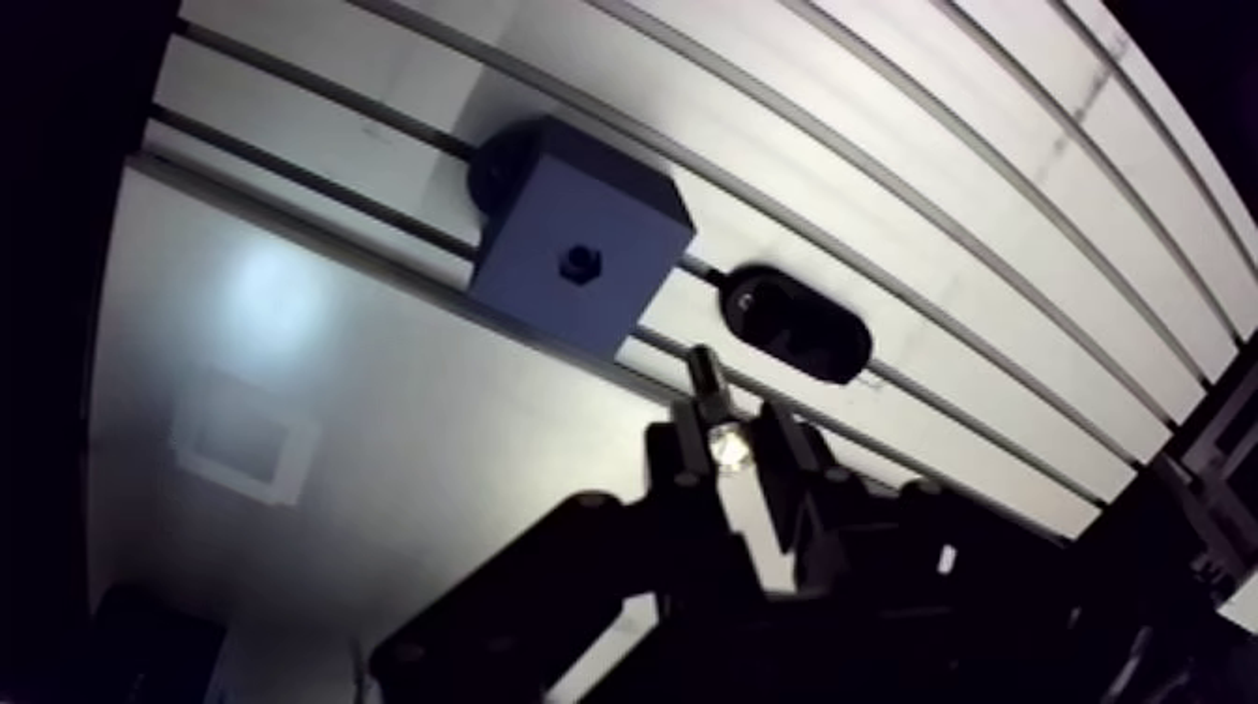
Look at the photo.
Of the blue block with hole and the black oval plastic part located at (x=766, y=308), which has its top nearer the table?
black oval plastic part

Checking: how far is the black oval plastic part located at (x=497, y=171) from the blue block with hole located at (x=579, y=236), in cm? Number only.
7.2

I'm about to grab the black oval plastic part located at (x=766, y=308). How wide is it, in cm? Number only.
4.3

